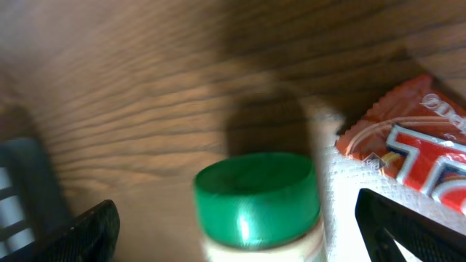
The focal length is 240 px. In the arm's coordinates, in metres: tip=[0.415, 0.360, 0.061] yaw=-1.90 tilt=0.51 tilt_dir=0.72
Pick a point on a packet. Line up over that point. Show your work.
Packet: at (406, 137)
Spot straight below the gripper: (235, 210)
Offset right in the image ≈ 0.064 m
Offset up in the image ≈ 0.029 m
Image right, in the arm's axes = (cos(yaw), sin(yaw)) = (cos(-1.90), sin(-1.90)) = (-0.323, -0.946)
Image up, in the arm's axes = (-sin(yaw), cos(yaw)) = (0.946, -0.323)
Move = offset right * image right + offset up * image up = 0.064 * (-0.323, -0.946) + 0.029 * (0.946, -0.323) = (0.007, -0.070) m
Target = tip + move = (0.415, 0.360) + (0.007, -0.070) = (0.422, 0.290) m
Distance to move = sqrt(0.007^2 + (-0.070)^2) = 0.070 m
Lined up to begin with (within 0.02 m)? 0.070 >= 0.02, so no
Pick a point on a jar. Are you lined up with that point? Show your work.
Jar: at (258, 203)
Spot straight below the gripper: (235, 210)
Offset right in the image ≈ 0.008 m
Offset up in the image ≈ 0.005 m
Image right, in the arm's axes = (cos(yaw), sin(yaw)) = (cos(-1.90), sin(-1.90)) = (-0.323, -0.946)
Image up, in the arm's axes = (-sin(yaw), cos(yaw)) = (0.946, -0.323)
Move = offset right * image right + offset up * image up = 0.008 * (-0.323, -0.946) + 0.005 * (0.946, -0.323) = (0.002, -0.009) m
Target = tip + move = (0.415, 0.360) + (0.002, -0.009) = (0.417, 0.351) m
Distance to move = sqrt(0.002^2 + (-0.009)^2) = 0.009 m
Lined up (within 0.02 m)? 0.009 < 0.02, so yes
